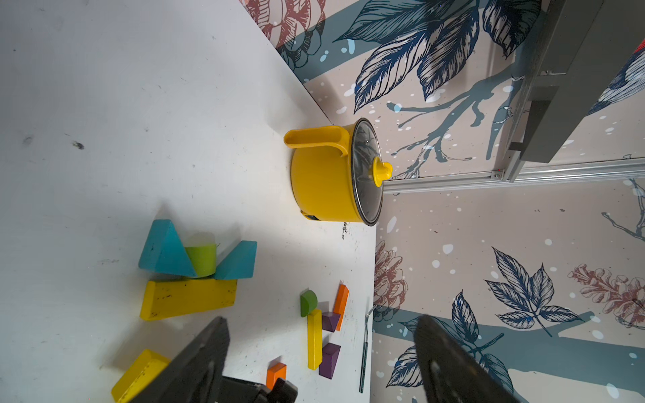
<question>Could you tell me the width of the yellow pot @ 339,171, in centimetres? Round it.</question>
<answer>about 17 cm</answer>
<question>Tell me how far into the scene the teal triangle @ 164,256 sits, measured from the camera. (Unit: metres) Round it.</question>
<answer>about 0.19 m</answer>
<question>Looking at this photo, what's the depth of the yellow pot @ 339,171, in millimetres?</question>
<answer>about 337 mm</answer>
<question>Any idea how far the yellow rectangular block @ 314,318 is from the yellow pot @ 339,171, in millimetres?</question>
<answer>about 262 mm</answer>
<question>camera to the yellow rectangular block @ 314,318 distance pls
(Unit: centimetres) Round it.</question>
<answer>about 42 cm</answer>
